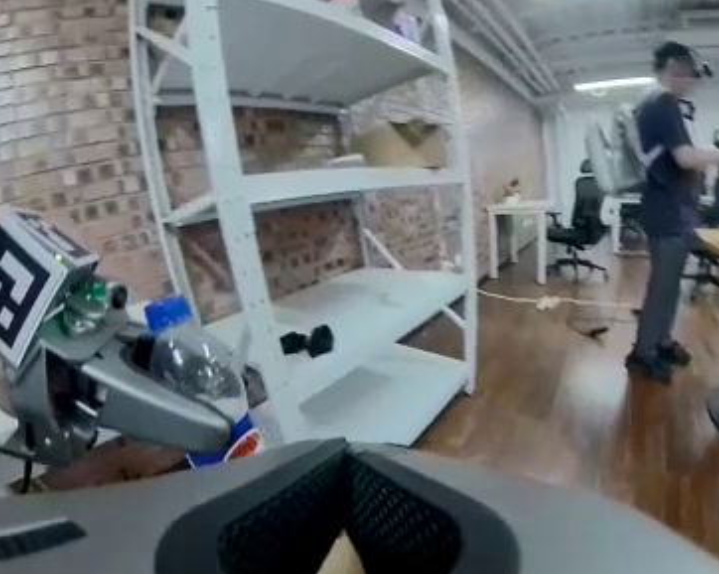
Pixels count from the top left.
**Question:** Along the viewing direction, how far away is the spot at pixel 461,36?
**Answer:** 8.1 feet

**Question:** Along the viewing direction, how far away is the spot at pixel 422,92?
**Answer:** 6.5 feet

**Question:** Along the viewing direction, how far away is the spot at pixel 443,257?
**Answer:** 7.6 feet

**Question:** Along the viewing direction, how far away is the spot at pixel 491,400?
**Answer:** 4.3 feet

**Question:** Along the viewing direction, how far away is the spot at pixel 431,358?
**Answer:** 4.7 feet

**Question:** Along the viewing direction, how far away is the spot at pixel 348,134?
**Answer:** 4.8 feet

